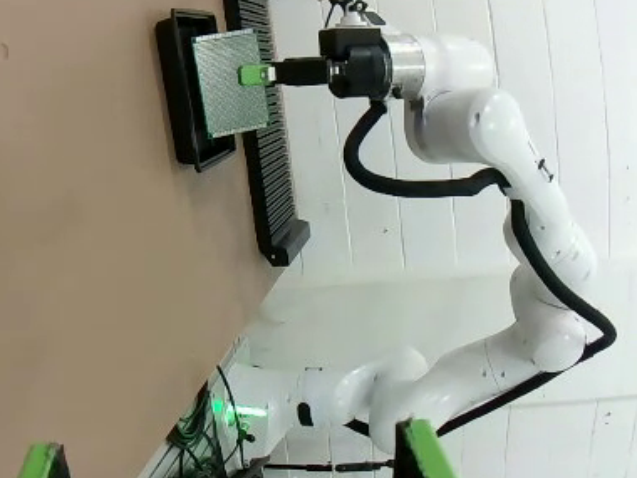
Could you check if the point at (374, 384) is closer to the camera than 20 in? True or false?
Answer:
False.
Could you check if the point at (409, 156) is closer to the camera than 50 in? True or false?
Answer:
False.
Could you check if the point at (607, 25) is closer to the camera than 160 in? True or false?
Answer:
True.
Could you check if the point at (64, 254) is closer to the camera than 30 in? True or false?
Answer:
True.
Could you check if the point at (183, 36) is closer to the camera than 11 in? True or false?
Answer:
False.
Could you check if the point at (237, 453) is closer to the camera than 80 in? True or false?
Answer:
True.
